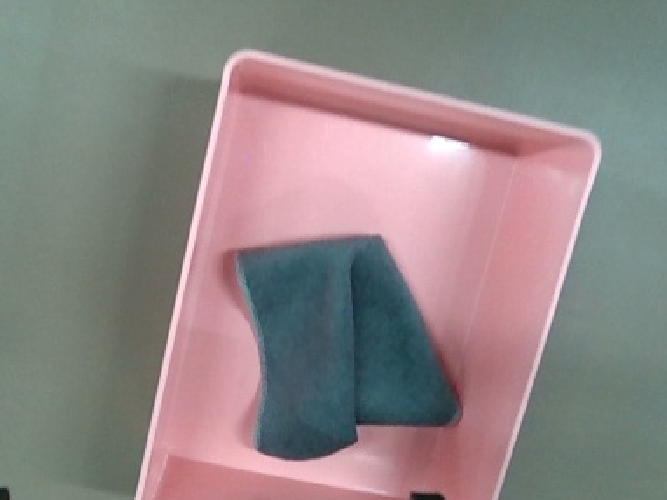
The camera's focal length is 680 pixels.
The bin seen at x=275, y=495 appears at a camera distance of 52.4 centimeters.
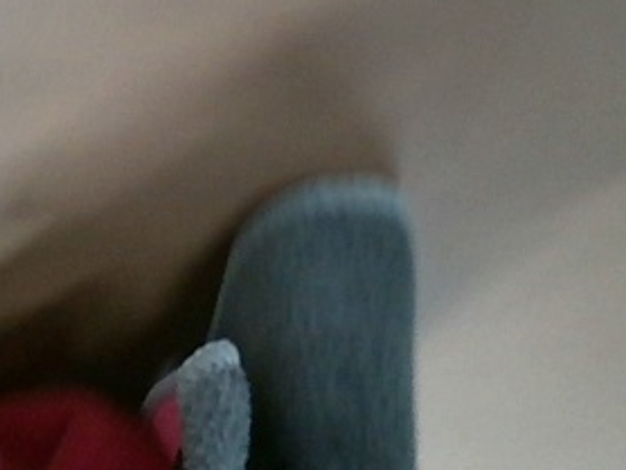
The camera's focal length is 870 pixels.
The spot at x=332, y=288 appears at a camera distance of 17.7 centimeters.
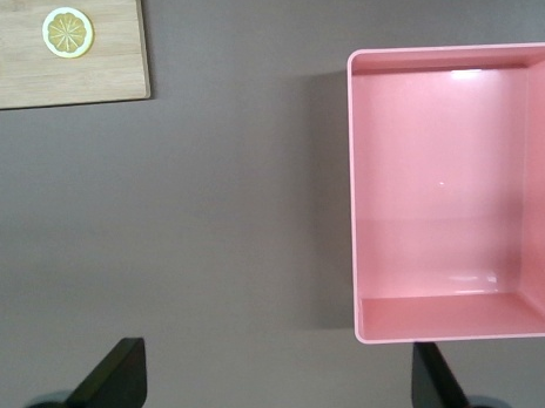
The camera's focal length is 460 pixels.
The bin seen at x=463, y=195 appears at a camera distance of 56.5 centimeters.
